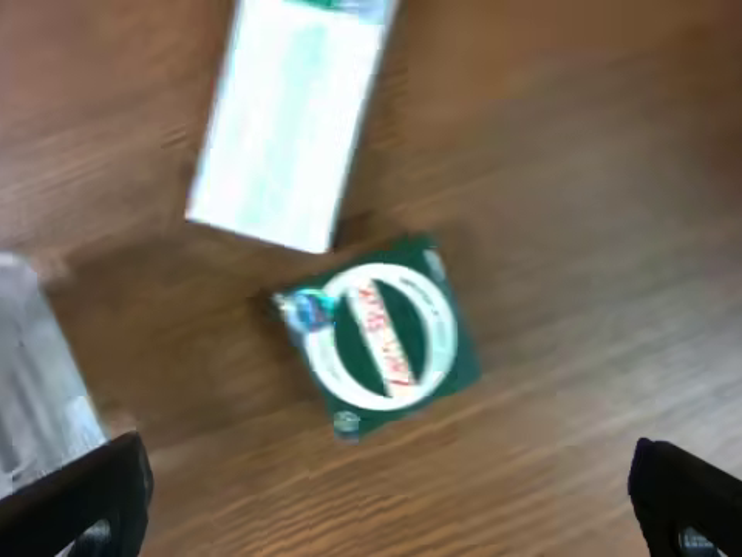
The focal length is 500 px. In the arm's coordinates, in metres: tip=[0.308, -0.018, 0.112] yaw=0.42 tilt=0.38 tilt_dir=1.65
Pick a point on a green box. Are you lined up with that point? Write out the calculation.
Green box: at (371, 314)
Where the gripper would land: (370, 349)
Error right in the picture ≈ 0.001 m
Error up in the picture ≈ 0.014 m
Picture right, in the arm's axes = (cos(yaw), sin(yaw)) = (cos(0.42), sin(0.42)) = (0.913, 0.408)
Picture up, in the arm's axes = (-sin(yaw), cos(yaw)) = (-0.408, 0.913)
Move = error right · picture right + error up · picture up = 0.001 · (0.913, 0.408) + 0.014 · (-0.408, 0.913) = (-0.005, 0.013) m
Goal = tip + move = (0.308, -0.018) + (-0.005, 0.013) = (0.303, -0.005) m
Length of the move = √((-0.005)² + 0.013²) = 0.014 m
Lined up (within 0.02 m)? 0.014 < 0.02, so yes
